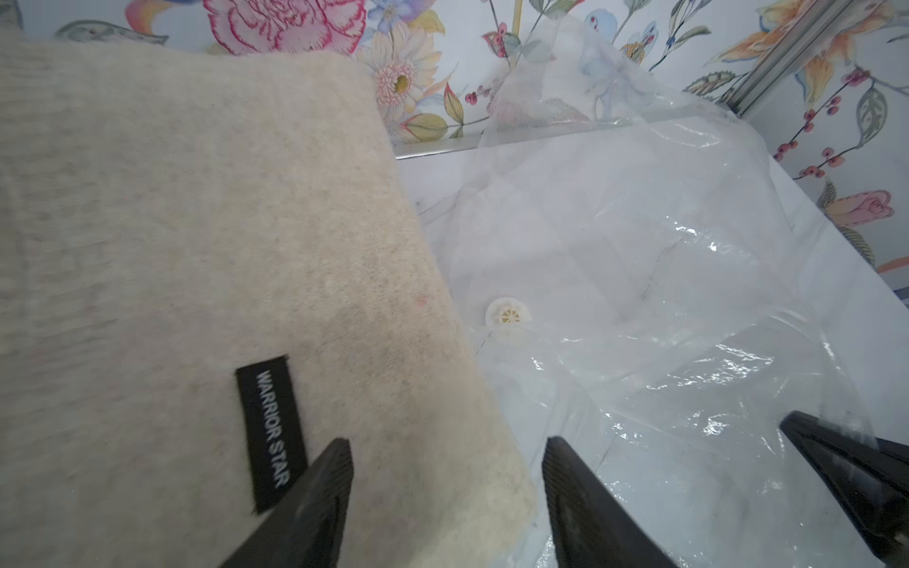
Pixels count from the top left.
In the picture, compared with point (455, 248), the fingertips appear lower.
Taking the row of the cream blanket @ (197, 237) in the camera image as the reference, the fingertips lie below it.
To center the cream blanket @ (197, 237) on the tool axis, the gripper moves 0.12 m to the left and 0.03 m up.
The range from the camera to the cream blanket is 0.15 m.
